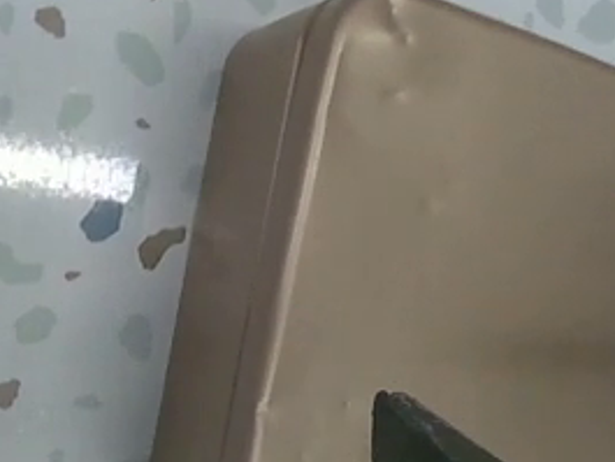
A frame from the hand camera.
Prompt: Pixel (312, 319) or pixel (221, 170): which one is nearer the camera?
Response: Pixel (312, 319).

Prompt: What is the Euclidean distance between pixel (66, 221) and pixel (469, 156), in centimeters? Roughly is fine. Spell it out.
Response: Thirteen centimetres.

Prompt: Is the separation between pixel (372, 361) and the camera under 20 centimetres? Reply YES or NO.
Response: NO.

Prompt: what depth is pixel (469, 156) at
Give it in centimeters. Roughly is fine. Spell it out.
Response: Twenty-eight centimetres.

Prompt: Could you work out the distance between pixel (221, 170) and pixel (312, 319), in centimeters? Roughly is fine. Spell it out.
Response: Seven centimetres.

